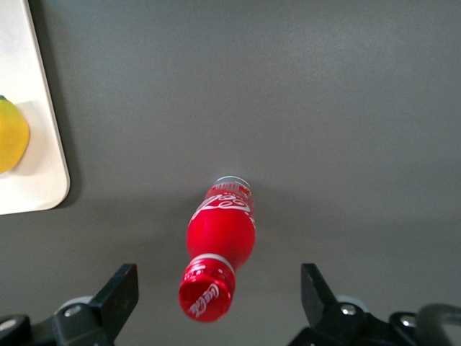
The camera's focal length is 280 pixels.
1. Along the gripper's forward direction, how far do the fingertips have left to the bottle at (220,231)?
Around 1.1 centimeters.
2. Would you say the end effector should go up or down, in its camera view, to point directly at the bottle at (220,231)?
Up.
